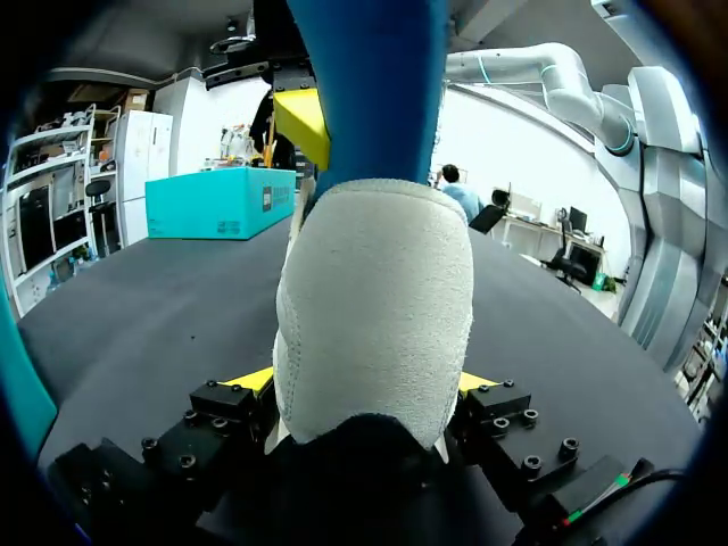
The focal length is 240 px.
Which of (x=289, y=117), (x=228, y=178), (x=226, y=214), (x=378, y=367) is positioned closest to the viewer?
(x=378, y=367)

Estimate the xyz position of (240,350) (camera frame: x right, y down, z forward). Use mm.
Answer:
(-91, 54, 158)

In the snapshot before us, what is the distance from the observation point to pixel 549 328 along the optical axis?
0.22 metres

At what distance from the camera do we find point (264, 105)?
1.82m

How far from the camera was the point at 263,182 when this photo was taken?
0.46 meters

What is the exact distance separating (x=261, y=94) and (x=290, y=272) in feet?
12.44

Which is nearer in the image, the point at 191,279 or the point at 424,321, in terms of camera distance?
the point at 424,321

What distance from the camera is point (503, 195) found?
174.6 cm

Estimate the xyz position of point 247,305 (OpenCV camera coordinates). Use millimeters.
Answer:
(-112, 26, 216)

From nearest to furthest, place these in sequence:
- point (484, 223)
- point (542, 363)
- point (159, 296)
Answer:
point (542, 363) < point (159, 296) < point (484, 223)

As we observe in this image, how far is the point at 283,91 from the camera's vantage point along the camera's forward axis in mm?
81

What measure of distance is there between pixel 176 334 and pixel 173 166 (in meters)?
3.51

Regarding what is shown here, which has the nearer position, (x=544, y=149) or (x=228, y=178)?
(x=228, y=178)

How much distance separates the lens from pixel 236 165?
2.77 metres

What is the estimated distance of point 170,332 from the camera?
6.13 inches

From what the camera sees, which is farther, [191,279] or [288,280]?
[191,279]

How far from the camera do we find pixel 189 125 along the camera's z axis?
2.15 metres

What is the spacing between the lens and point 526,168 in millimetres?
2789

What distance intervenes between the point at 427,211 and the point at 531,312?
0.964 ft

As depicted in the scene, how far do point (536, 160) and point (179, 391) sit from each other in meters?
4.34

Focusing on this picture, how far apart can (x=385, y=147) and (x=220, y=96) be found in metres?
4.16

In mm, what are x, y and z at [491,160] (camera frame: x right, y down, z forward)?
(1867, -1697, 2788)

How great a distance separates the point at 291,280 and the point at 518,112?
4.22 meters
